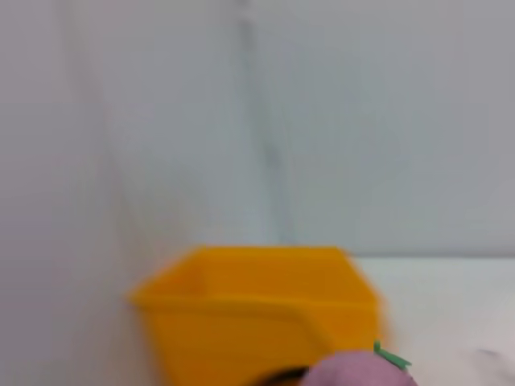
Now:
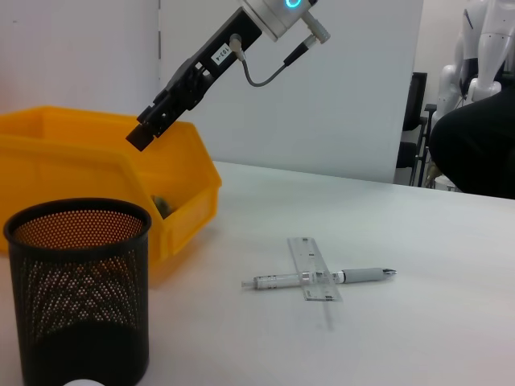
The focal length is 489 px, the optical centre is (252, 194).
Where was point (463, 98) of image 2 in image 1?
out of view
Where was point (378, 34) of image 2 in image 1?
[472, 103]
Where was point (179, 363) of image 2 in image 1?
out of view
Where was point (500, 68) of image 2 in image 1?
out of view
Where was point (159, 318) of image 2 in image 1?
out of view
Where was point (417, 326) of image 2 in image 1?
out of view
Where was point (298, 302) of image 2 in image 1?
out of view
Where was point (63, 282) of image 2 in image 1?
out of view
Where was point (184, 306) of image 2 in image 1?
out of view
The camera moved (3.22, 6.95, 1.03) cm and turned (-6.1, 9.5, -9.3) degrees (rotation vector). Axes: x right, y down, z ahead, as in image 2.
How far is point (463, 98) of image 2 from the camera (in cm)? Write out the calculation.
In image 1: out of view, so can't triangulate
Depth ≈ 193.1 cm
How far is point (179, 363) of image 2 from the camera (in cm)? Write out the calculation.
In image 1: out of view, so can't triangulate
Depth ≈ 33.5 cm
